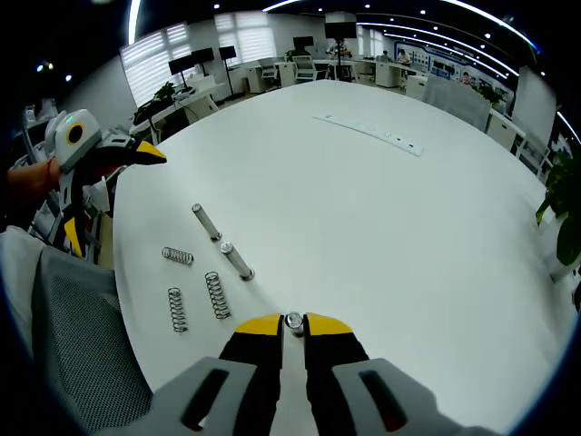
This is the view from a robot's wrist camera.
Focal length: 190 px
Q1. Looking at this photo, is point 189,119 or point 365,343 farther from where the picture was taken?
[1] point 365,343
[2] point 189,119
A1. [2]

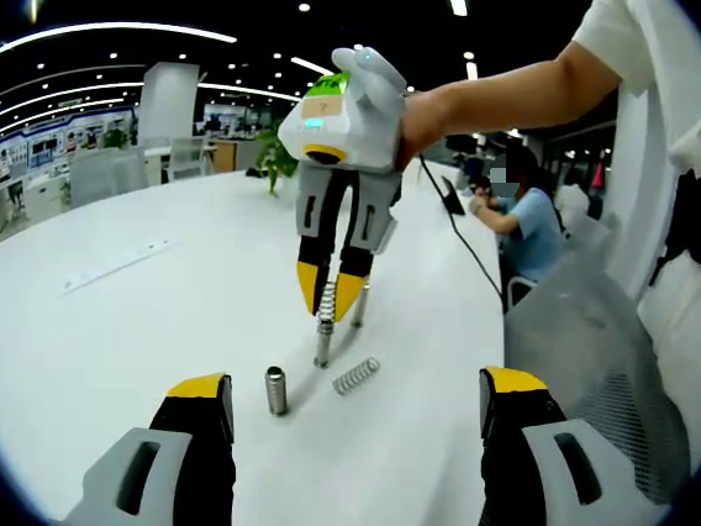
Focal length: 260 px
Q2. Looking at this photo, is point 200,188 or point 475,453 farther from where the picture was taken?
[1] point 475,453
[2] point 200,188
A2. [2]

